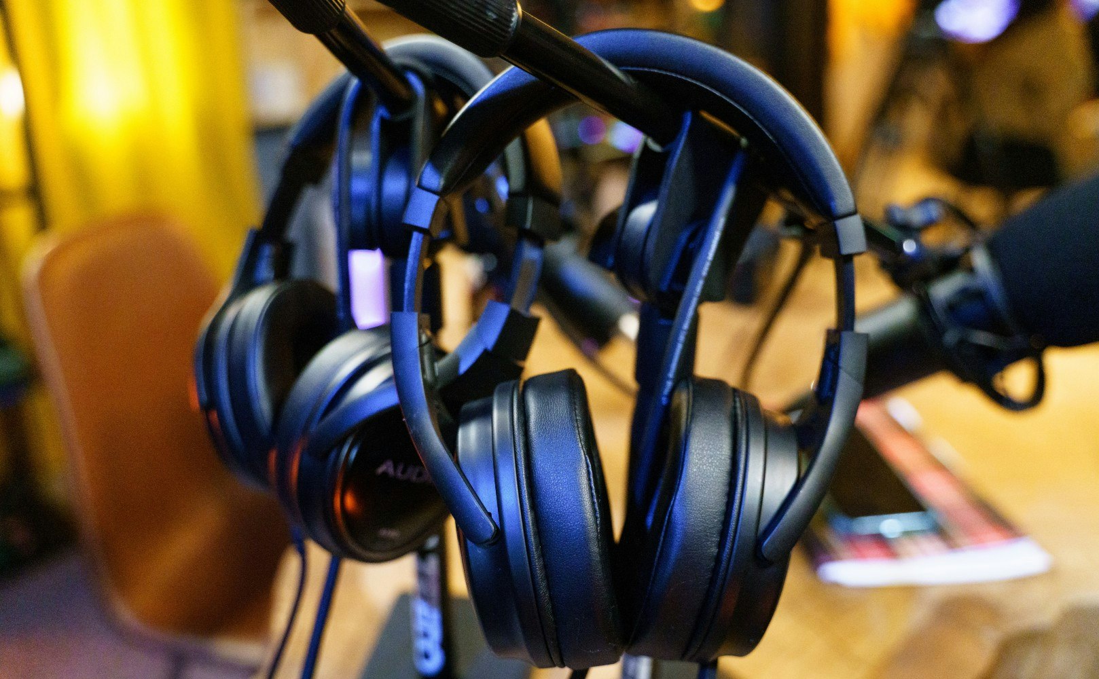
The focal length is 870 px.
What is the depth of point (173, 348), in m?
0.832
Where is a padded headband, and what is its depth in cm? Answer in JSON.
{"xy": [765, 140], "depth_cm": 30.0}
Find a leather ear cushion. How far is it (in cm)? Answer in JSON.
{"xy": [568, 517], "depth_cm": 27.8}
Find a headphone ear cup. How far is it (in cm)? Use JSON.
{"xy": [542, 524], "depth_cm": 27.9}
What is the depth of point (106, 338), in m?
0.747
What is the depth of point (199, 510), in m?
0.829
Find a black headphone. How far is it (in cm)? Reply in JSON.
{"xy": [707, 430], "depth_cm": 29.2}
